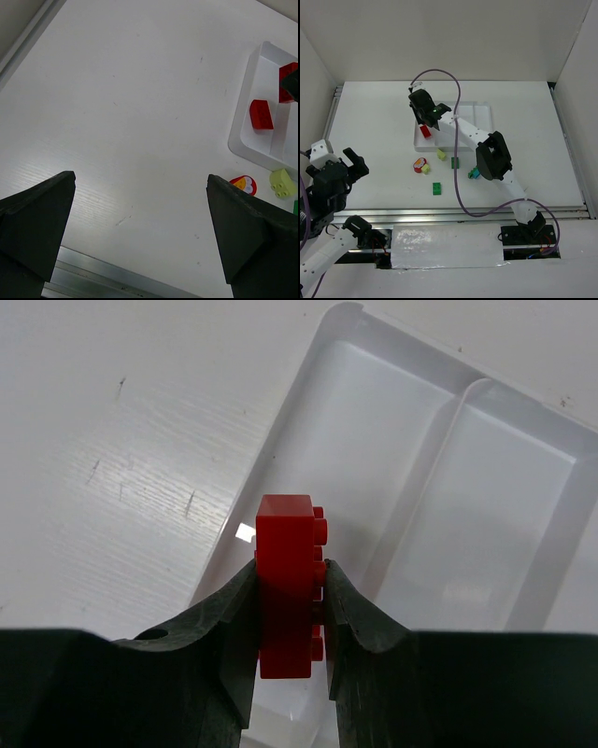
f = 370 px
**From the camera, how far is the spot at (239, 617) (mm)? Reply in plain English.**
From where the picture was taken, the spot at (239, 617) is about 95 mm away.

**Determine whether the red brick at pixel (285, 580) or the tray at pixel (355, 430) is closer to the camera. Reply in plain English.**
When the red brick at pixel (285, 580) and the tray at pixel (355, 430) are compared by distance to the camera, the closer is the red brick.

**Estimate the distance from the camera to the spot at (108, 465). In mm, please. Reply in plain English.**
The spot at (108, 465) sits 233 mm from the camera.

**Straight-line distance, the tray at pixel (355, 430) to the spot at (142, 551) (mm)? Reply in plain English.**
Going straight from the tray at pixel (355, 430) to the spot at (142, 551) covers 159 mm.

